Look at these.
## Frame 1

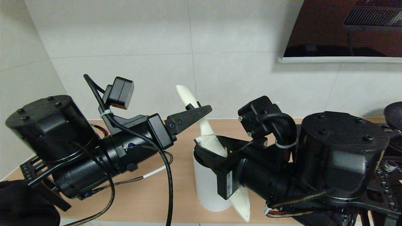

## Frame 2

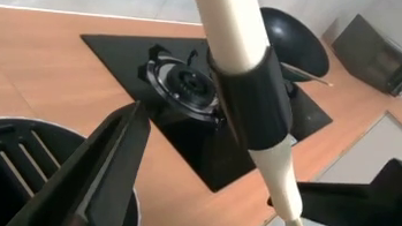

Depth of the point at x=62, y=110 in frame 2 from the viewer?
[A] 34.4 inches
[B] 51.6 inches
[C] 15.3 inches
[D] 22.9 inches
D
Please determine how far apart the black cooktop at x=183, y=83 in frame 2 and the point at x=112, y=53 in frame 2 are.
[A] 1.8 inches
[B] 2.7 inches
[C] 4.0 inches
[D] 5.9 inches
D
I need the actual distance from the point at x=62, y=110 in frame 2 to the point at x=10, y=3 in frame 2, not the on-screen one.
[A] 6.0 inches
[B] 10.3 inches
B
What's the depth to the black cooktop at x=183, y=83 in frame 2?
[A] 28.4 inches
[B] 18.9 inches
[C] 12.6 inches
A
